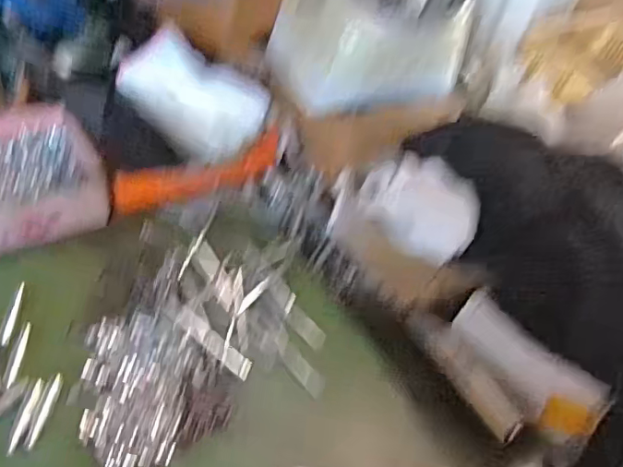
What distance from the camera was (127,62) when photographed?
0.568 meters

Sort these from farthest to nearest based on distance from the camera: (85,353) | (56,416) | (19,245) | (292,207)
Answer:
(292,207) → (19,245) → (85,353) → (56,416)

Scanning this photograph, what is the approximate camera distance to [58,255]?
0.454m

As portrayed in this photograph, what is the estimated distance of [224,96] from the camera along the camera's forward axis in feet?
1.894

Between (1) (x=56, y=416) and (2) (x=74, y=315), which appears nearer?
(1) (x=56, y=416)

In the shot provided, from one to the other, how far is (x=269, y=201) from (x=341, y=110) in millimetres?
117

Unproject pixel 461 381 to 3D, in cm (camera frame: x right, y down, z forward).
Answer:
(11.7, 12.2, 44.7)

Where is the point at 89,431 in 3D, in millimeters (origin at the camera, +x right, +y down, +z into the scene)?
(-163, 146, 351)

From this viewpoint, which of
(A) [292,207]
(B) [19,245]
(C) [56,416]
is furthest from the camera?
(A) [292,207]

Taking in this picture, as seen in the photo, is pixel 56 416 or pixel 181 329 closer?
pixel 56 416

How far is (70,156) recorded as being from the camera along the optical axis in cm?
52.5

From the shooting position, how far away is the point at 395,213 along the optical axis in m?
0.473

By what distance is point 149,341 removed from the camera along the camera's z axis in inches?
16.35

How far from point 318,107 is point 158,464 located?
34.1 cm

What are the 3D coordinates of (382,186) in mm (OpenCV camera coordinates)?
(57, -37, 497)

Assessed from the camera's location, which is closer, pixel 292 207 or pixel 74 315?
pixel 74 315

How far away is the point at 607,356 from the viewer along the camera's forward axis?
41.2cm

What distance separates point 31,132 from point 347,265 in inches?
13.88

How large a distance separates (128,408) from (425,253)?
26.8 centimetres

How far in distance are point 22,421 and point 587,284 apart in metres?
0.422

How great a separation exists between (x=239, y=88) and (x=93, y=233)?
22.0cm

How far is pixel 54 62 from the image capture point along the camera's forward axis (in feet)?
1.834

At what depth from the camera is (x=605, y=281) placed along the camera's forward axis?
0.421 meters
